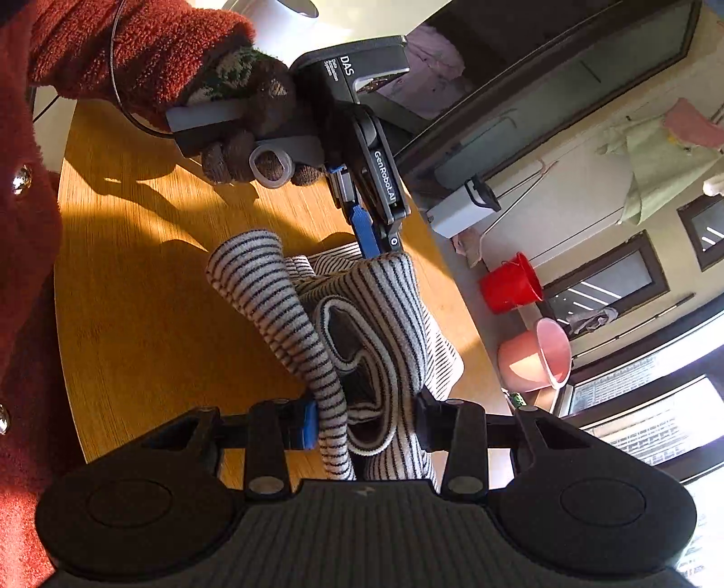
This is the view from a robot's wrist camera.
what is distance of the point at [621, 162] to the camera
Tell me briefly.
Around 5.0 ft.
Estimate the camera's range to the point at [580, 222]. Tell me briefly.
Its depth is about 6.0 ft.
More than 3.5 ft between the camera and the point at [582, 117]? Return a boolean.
true
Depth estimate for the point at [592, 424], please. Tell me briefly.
Approximately 4.5 ft.
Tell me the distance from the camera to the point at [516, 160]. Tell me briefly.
Roughly 6.5 ft from the viewpoint.
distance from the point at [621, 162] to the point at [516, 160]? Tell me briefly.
It's about 2.4 ft.
